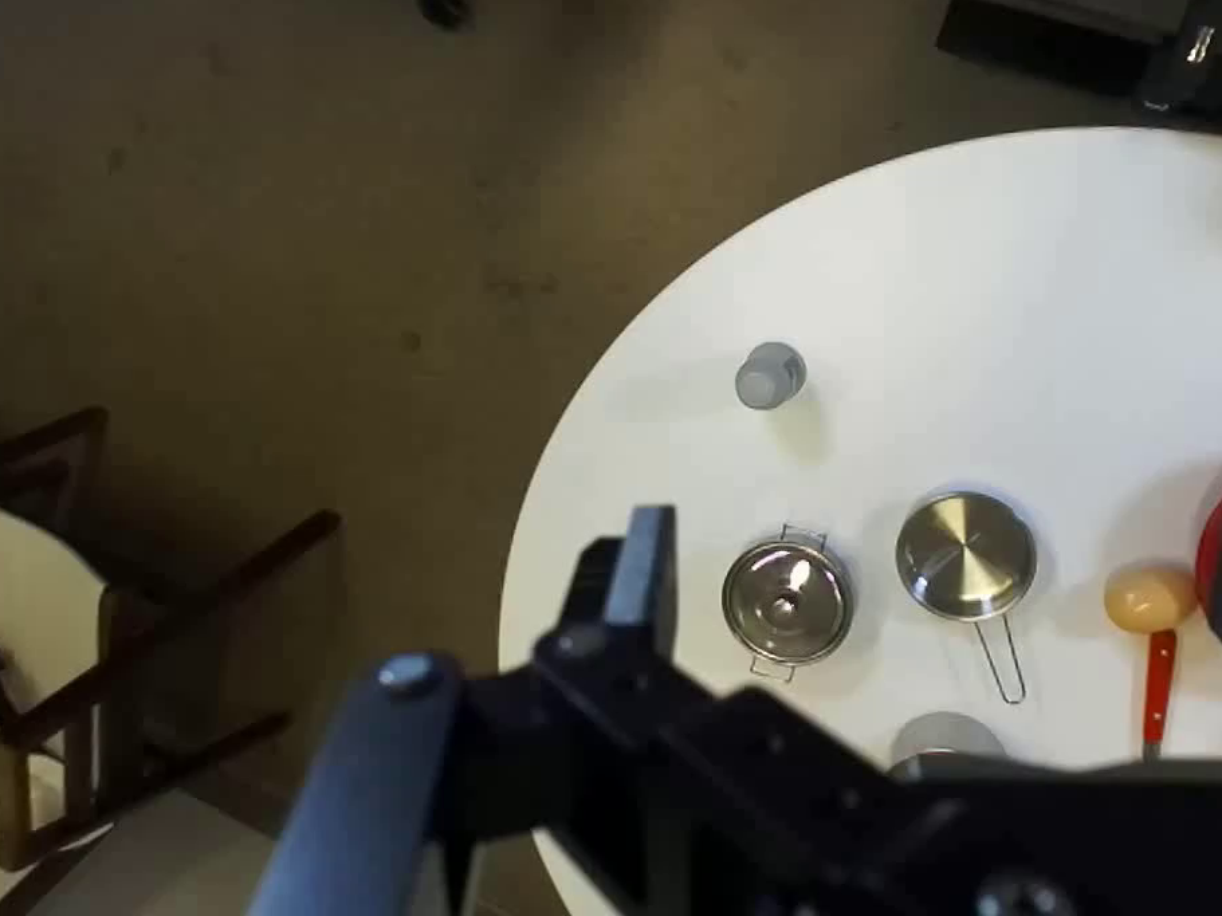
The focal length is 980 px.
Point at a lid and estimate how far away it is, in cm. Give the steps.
Location: (788, 585)
Edges: (723, 585), (849, 617)
Span in the image = √((849 - 723)² + (617 - 585)²) = 130 px
Physical span ≈ 10.0 cm
Depth = focal length × physical span / span in the image = 980 × 10.0 / 130 = 75.4 cm
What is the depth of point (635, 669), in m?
0.11
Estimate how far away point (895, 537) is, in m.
0.75
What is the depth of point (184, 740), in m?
2.15
